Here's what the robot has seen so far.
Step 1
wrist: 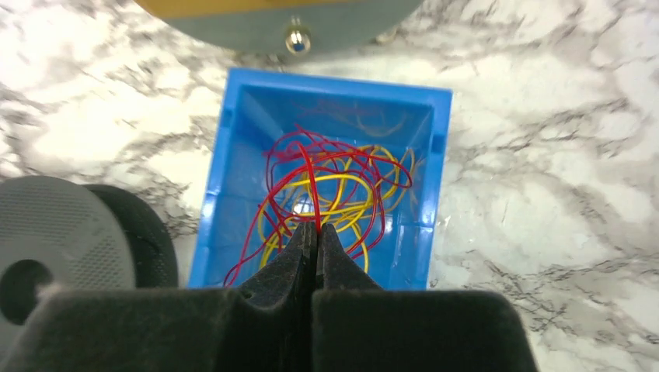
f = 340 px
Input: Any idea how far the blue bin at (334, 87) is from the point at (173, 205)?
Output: 22.1 cm.
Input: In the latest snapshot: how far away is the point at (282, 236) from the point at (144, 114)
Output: 20.1 cm.
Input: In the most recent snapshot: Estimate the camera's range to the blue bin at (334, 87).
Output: 22.3 cm.
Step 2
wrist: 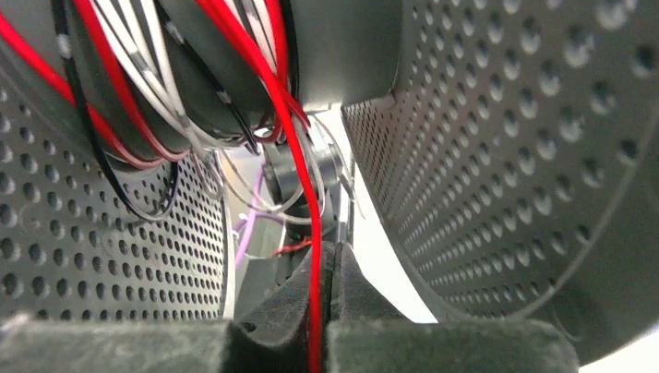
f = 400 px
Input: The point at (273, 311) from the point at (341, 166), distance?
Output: 38.3 cm.
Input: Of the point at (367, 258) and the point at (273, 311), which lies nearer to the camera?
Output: The point at (273, 311).
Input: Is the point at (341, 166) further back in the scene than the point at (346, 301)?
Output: Yes.
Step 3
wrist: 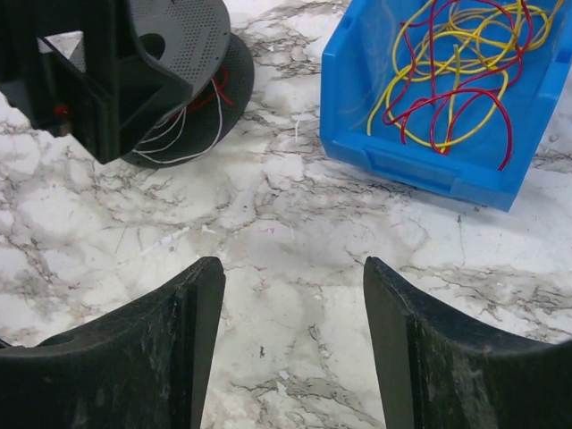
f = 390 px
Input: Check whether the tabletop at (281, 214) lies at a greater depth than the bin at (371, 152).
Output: Yes.
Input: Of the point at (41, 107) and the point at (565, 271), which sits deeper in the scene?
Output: The point at (565, 271).
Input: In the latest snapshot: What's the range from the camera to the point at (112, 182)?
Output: 44.4 cm.
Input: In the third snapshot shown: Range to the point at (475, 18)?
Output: 36.7 cm.
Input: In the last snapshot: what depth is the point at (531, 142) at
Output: 22.6 cm.
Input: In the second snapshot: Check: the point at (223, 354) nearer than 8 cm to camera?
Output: Yes.
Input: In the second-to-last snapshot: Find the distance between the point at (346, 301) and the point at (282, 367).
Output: 4.0 cm.
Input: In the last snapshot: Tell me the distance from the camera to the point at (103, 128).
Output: 20.4 cm.
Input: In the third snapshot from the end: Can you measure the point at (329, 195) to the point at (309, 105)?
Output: 9.8 cm.
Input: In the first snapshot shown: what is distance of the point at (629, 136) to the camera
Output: 30.6 cm.
